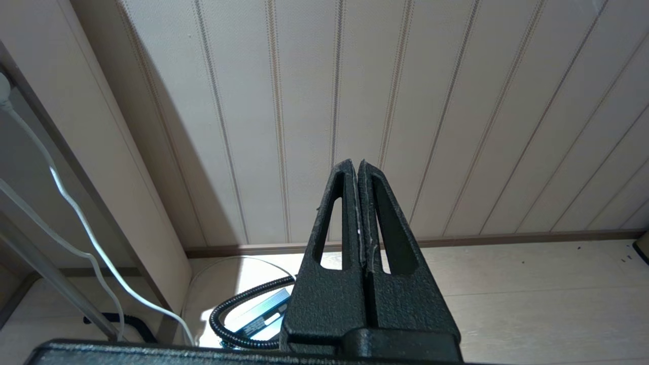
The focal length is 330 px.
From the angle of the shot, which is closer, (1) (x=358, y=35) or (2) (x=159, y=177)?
(1) (x=358, y=35)

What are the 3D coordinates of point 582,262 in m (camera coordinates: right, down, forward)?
(0.654, 0.204, 0.816)

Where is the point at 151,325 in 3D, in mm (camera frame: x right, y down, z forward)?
(-426, 351, 791)

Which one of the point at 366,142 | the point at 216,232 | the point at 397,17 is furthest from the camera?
the point at 216,232

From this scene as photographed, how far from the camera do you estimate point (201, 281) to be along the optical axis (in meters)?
0.877

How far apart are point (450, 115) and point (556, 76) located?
0.611 ft

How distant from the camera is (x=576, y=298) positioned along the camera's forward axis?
2.458 ft

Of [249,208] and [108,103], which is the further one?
[249,208]

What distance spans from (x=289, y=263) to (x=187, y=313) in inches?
11.08

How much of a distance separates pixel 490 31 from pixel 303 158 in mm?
423

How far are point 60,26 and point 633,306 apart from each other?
123.4cm

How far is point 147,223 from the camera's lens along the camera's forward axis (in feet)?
2.235

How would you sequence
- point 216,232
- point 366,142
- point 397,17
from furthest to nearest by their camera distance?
1. point 216,232
2. point 366,142
3. point 397,17

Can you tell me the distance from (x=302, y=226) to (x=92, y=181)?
514 mm

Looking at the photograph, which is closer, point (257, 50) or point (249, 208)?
point (257, 50)

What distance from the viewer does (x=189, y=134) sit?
0.685 metres

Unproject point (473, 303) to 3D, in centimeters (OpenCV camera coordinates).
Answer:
(34.7, 28.3, 75.7)

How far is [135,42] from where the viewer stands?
21.81 inches

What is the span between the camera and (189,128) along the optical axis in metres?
0.674

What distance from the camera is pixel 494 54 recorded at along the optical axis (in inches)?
21.51

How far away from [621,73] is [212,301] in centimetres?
98.7

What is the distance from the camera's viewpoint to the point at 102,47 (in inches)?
21.93

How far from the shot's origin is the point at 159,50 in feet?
1.846
